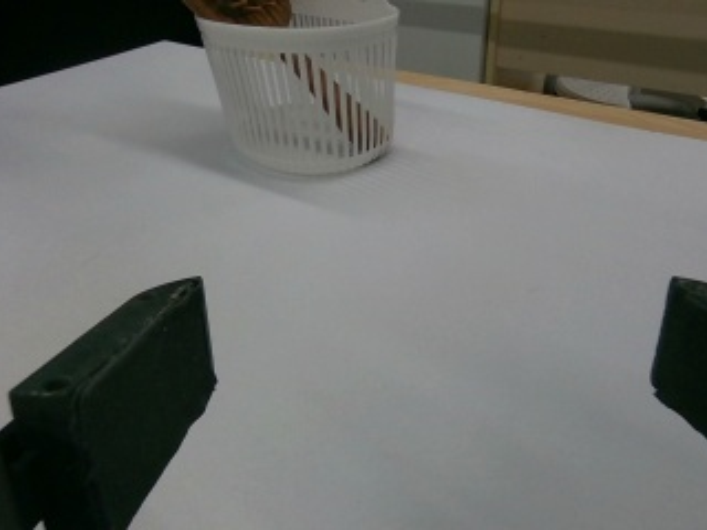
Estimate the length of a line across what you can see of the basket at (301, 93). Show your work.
Real size ~ 11.8 cm
Edges: (217, 87), (394, 87)
Size in pixels = 394 - 217 = 177 px
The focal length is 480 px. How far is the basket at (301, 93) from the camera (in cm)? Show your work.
Distance = focal length * real size / size in pixels = 480 * 11.8 / 177 = 32.0 cm
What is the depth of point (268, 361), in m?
0.206
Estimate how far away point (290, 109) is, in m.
0.298
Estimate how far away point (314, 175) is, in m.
0.335
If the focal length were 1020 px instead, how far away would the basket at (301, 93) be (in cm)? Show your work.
Distance = focal length * real size / size in pixels = 1020 * 11.8 / 177 = 68.0 cm
